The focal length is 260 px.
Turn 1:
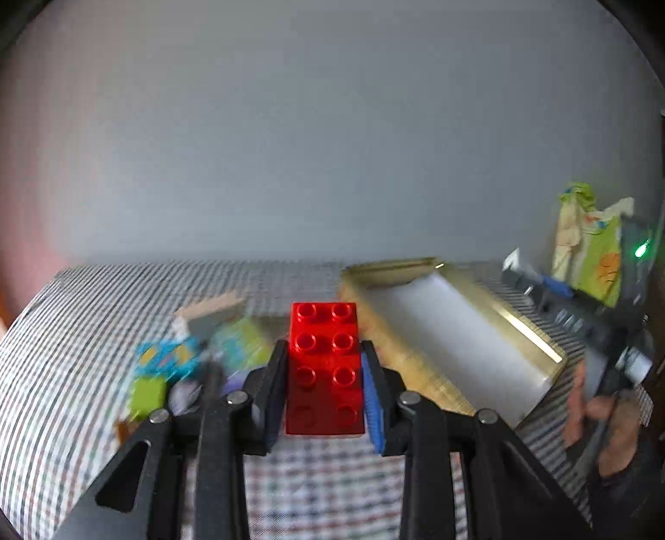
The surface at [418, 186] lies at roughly 477mm from the camera.
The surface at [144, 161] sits 364mm from the camera.
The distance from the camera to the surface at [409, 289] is 423mm.
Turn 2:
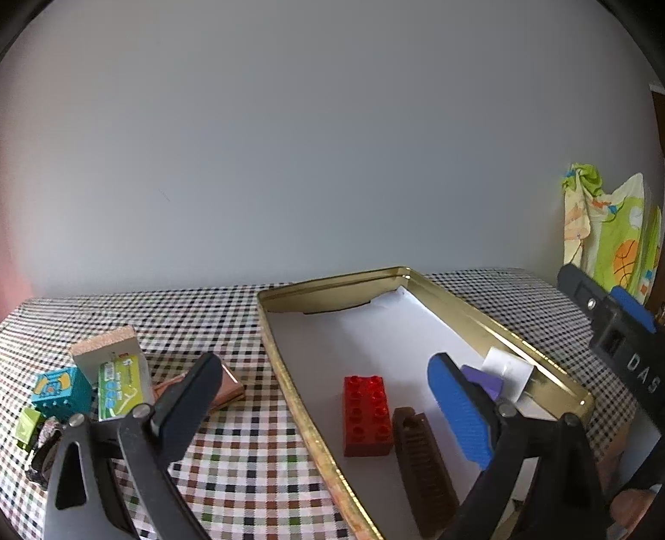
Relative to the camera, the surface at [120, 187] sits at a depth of 324mm.
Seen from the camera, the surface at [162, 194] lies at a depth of 346mm.
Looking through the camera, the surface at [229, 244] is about 402mm away.
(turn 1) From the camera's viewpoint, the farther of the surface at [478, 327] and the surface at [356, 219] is the surface at [356, 219].
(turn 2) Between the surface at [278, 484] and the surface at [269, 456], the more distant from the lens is the surface at [269, 456].
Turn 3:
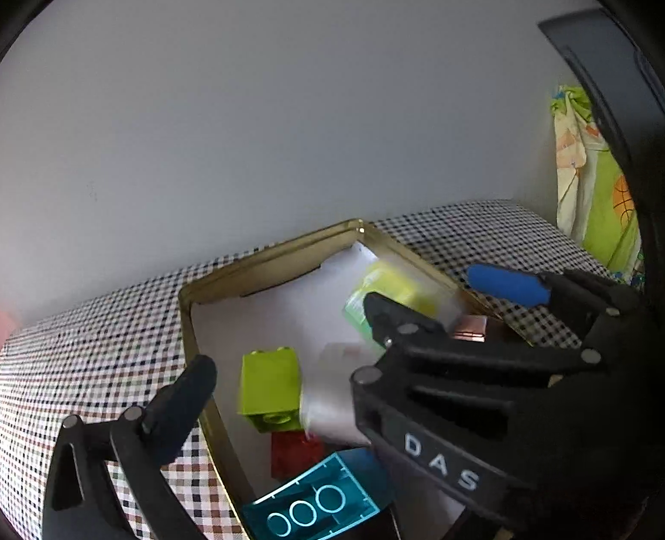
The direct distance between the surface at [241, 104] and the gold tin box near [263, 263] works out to 212mm.
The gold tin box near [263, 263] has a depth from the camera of 277mm.
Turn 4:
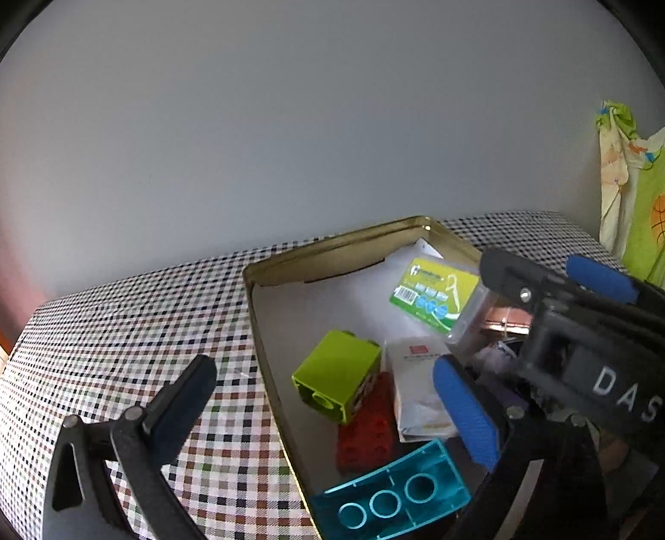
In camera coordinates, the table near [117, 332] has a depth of 250mm.
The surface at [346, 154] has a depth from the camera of 334mm.
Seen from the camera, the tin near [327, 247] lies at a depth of 273mm.
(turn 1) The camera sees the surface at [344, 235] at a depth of 504mm.
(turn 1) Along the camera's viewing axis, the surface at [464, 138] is 429mm out.
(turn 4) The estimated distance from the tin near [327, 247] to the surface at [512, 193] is 367mm.
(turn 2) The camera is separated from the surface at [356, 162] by 385mm.
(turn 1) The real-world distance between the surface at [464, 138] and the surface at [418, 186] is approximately 145mm.
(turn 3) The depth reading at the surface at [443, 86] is 320mm.
